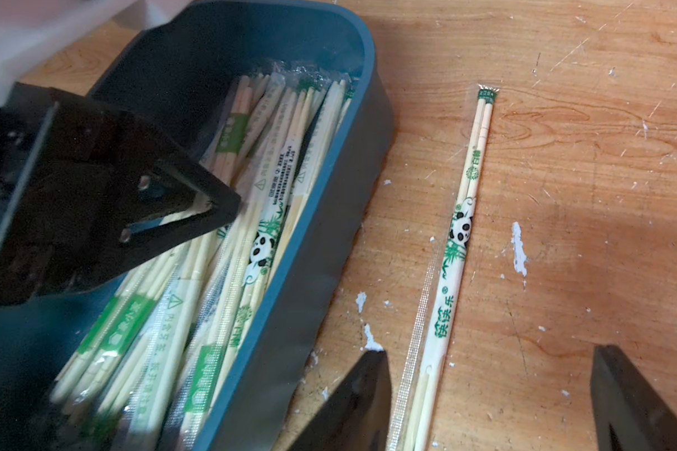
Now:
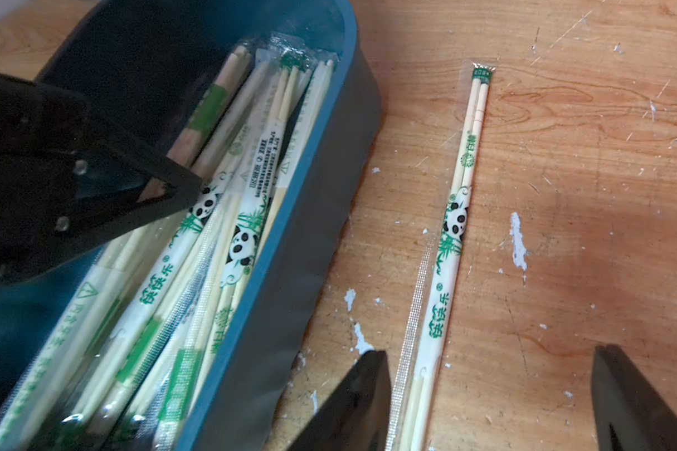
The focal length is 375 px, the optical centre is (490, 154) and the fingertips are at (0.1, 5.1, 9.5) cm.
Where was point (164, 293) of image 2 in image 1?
[189, 292]
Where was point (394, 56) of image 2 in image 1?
[406, 78]
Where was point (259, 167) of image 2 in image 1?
[277, 178]
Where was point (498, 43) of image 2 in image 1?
[502, 66]
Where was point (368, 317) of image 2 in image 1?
[377, 318]
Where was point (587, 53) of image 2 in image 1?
[584, 76]
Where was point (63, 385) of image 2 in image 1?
[97, 378]
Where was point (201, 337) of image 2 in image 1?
[223, 333]
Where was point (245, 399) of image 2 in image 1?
[263, 391]
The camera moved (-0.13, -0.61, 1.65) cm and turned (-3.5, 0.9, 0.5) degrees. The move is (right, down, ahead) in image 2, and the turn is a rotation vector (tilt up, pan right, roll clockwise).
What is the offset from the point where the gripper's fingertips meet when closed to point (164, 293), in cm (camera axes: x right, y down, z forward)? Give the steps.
Same point in image 1: (189, 292)
Lens distortion: small
Corrected for the turn = (189, 292) rotated by (3.5, -0.9, -0.5) degrees = (187, 271)
Shift in x = 187 - 164 = 23 px
Pixels from centre = 187 - 490 = -303 px
Depth = (focal length * move right - pixels from centre * move ahead) / shift = (375 * (-0.13) - (-303) * 1.65) / 23 = (-48.75 - (-499.95)) / 23 = 451.2 / 23 = 19.6 cm
Right of the camera ~ -17.1 cm
Down from the camera ~ 6.8 cm
From the fingertips = (right, down, depth) - fingertips = (-17.1, 6.8, 19.6) - (0.1, 5.1, 9.5) = (-17.2, 1.7, 10.1) cm
Between the fingers? no
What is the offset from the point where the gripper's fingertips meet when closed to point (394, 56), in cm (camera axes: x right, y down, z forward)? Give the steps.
Same point in image 1: (406, 78)
Lens distortion: small
Corrected for the turn = (406, 78) rotated by (3.5, -0.9, -0.5) degrees = (398, 54)
Shift in x = 398 - 394 = 4 px, too small to triangulate
Depth ~ 25.3 cm
Right of the camera ~ -6.5 cm
Down from the camera ~ -6.2 cm
From the fingertips = (right, down, depth) - fingertips = (-6.5, -6.2, 25.3) - (0.1, 5.1, 9.5) = (-6.6, -11.3, 15.8) cm
Between the fingers? no
